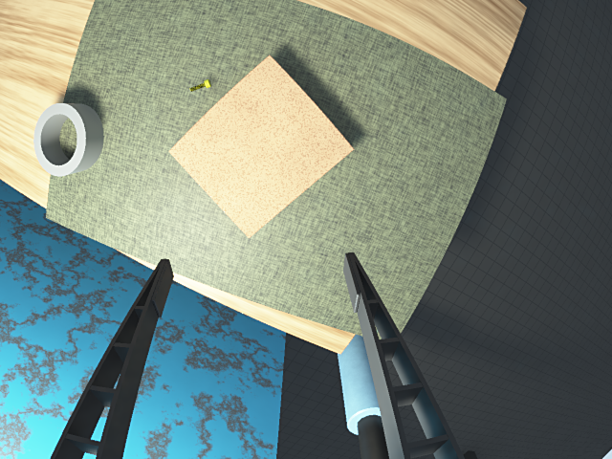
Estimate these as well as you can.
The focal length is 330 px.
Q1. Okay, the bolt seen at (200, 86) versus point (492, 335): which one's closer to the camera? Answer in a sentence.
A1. The bolt seen at (200, 86) is nearer.

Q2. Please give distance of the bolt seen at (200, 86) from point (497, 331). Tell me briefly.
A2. Looks like 1.466 metres.

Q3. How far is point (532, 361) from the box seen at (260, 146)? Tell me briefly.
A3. Around 1.738 metres.

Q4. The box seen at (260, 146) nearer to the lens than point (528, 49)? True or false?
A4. True

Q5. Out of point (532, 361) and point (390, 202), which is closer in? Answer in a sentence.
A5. It looks like point (390, 202) is nearer.

